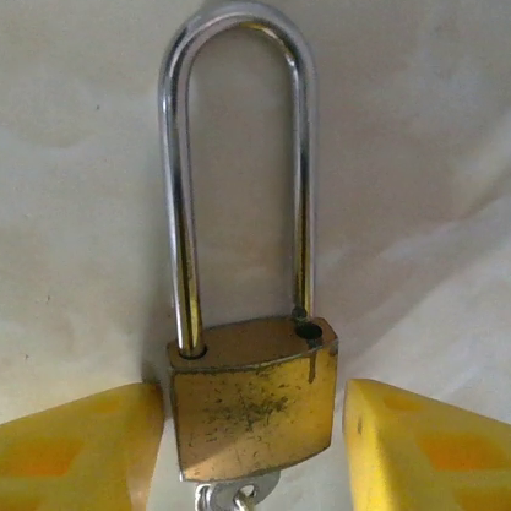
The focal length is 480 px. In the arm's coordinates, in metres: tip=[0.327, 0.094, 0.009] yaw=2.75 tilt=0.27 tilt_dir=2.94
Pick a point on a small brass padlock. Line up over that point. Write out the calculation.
Small brass padlock: at (246, 389)
Where the gripper would land: (247, 404)
Gap right in the picture: about -0.002 m
Gap up in the picture: about 0.011 m
Picture right, in the arm's axes = (cos(yaw), sin(yaw)) = (cos(2.75), sin(2.75)) = (-0.924, 0.382)
Picture up, in the arm's axes = (-sin(yaw), cos(yaw)) = (-0.382, -0.924)
Move = gap right * picture right + gap up * picture up = -0.002 * (-0.924, 0.382) + 0.011 * (-0.382, -0.924) = (-0.002, -0.011) m
Goal = tip + move = (0.327, 0.094) + (-0.002, -0.011) = (0.325, 0.083) m
Distance to move = sqrt((-0.002)^2 + (-0.011)^2) = 0.011 m
Already lined up (within 0.02 m)? 0.011 < 0.02, so yes
